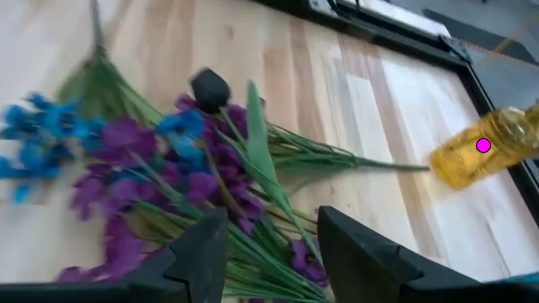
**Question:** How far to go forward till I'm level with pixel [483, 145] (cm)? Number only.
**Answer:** 24

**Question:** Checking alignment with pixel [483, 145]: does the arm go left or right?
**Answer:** right

